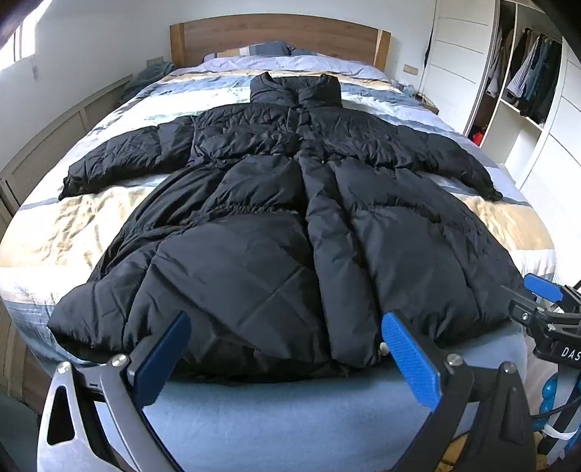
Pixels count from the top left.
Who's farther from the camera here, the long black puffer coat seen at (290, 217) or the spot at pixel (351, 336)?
long black puffer coat seen at (290, 217)
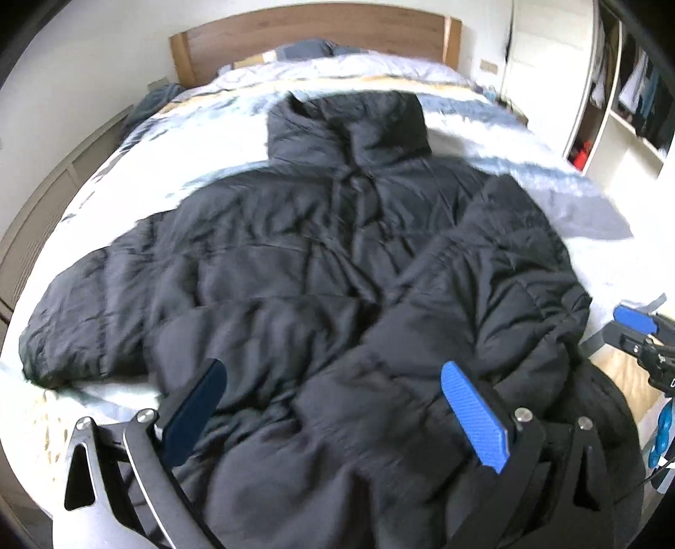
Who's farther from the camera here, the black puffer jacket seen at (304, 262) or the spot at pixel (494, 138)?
spot at pixel (494, 138)
